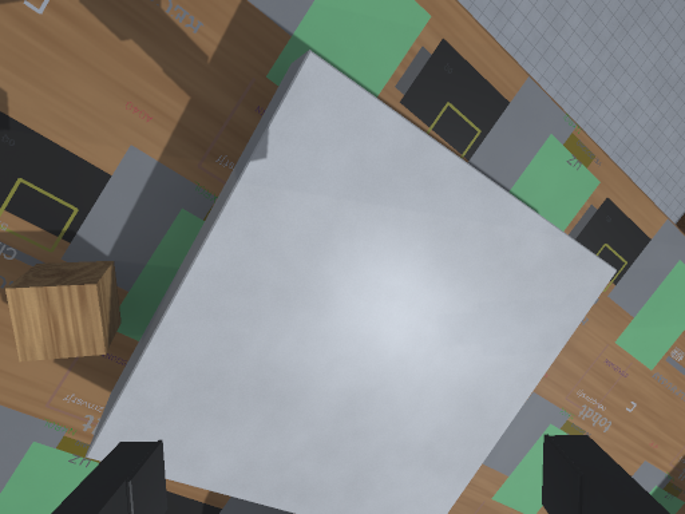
1. How far does the hand need to go straight ahead to be even with the box located at [349, 316]? Measure in m.
0.119
2. Please report the left/right offset of the cube located at [64, 309] from the gripper. Measure in m.
0.130 to the left
3. Which of the spot at pixel [8, 218] and the spot at pixel [472, 178] is closer to the fingertips of the robot arm?
spot at pixel [472, 178]
4. How much approach distance remains between the fingertips and the cube located at [64, 309]? Measure in m.
0.100
5. How much should the hand move in the plane normal to the approach direction to point right at the box located at [349, 316]? Measure in m.
0.000 to the left; 0.007 up
6. Operator question: is the spot at pixel [72, 253] on the right of the gripper?
no
